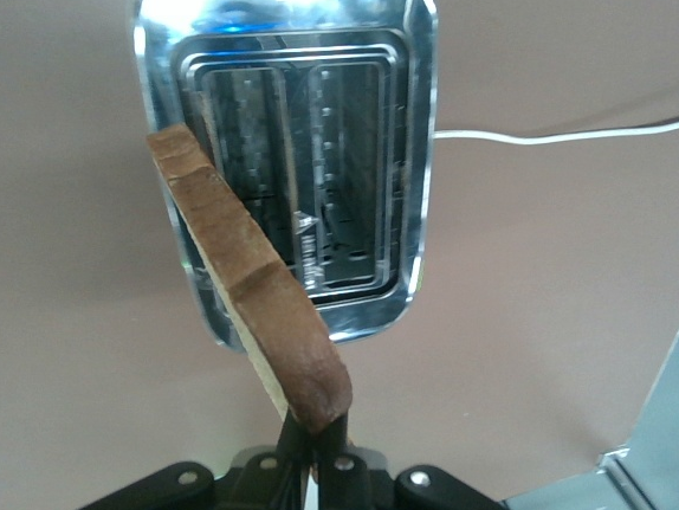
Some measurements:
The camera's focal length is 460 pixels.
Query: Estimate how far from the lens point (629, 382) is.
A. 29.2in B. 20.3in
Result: A.
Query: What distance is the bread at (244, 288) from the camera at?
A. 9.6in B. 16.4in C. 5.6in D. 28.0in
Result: C.
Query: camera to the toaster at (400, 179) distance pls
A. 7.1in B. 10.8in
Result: B.
